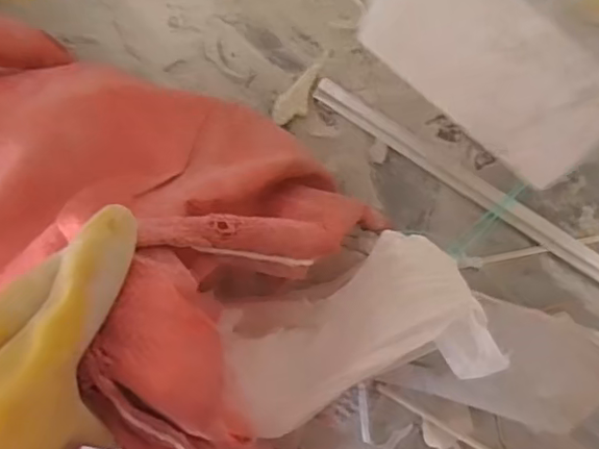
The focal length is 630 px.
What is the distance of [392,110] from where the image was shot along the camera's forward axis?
530 mm

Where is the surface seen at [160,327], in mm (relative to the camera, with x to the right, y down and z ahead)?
(-56, 42, 263)

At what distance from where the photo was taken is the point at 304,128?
541 millimetres

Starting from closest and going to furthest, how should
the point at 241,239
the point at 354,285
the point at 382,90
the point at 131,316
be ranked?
the point at 131,316, the point at 241,239, the point at 354,285, the point at 382,90

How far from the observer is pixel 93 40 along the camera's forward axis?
0.548 metres

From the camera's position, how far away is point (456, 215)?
1.752ft

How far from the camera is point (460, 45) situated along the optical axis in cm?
42.4

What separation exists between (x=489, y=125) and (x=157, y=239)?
0.258 m

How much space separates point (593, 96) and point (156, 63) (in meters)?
0.349

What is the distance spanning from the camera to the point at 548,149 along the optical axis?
43.0 centimetres

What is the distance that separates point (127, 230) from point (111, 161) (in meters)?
0.125

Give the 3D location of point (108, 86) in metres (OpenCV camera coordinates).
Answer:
(-0.119, -0.086, 0.405)

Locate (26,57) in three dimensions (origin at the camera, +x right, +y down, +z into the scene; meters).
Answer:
(-0.205, -0.126, 0.492)

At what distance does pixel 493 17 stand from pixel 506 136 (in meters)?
0.082

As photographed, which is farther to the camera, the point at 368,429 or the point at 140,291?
the point at 368,429

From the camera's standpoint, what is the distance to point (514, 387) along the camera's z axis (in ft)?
1.532

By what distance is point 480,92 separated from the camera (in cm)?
43.1

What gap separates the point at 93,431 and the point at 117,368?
2.6 centimetres

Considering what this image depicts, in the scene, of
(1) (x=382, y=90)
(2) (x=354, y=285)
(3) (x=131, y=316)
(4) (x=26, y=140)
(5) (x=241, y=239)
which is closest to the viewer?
(3) (x=131, y=316)

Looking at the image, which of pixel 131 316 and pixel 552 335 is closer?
pixel 131 316

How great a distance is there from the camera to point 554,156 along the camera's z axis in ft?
1.413

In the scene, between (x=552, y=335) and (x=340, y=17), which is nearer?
(x=552, y=335)

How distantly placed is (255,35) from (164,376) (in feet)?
1.161
